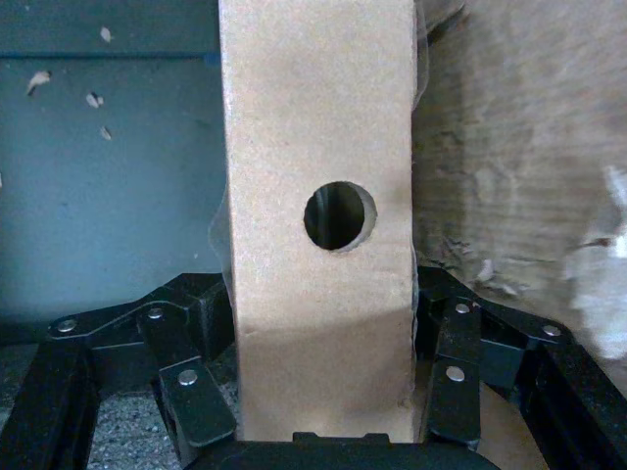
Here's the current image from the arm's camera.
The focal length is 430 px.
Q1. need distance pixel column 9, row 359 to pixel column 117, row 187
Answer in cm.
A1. 12.5 centimeters.

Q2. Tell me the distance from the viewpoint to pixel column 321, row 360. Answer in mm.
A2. 120 millimeters.

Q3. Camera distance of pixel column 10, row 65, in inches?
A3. 10.1 inches.

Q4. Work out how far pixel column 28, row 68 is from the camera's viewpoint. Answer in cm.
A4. 25.8 centimeters.

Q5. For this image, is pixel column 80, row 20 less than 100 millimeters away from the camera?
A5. No.

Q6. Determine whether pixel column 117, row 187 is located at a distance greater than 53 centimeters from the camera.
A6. No.

